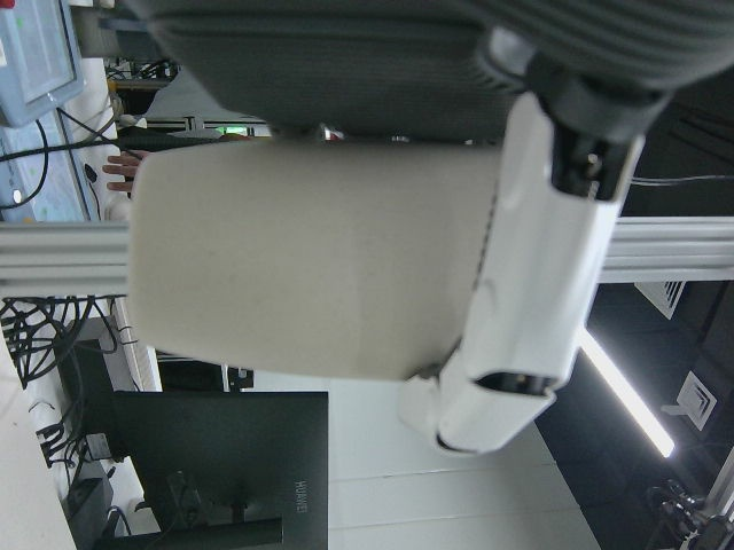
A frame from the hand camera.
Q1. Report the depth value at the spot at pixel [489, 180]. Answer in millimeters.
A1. 101 millimeters

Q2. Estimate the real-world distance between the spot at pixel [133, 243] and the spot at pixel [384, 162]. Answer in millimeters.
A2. 52 millimeters

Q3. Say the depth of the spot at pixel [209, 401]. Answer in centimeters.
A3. 77.4 centimeters

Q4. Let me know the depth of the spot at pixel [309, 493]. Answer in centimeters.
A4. 94.9 centimeters

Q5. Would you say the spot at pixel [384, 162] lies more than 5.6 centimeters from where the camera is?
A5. Yes

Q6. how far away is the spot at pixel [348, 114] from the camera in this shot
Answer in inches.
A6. 3.7 inches

